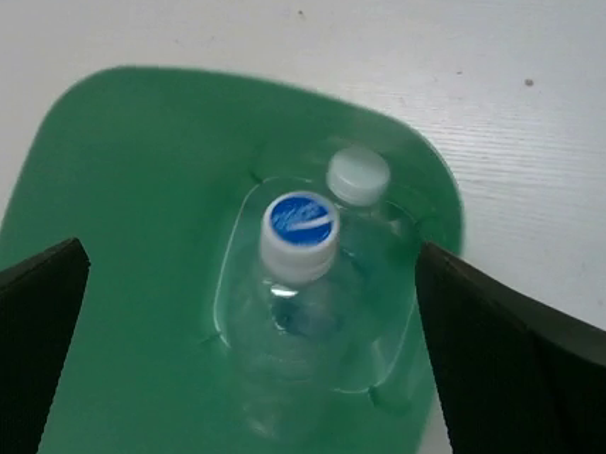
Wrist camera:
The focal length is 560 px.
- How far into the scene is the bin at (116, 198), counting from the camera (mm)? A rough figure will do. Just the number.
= 321
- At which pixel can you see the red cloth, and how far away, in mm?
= Not in frame.
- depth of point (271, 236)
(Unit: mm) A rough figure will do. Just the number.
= 375
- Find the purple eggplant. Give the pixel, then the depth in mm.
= Can't see any purple eggplant.
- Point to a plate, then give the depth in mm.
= Not in the image.
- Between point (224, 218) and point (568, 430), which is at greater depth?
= point (224, 218)
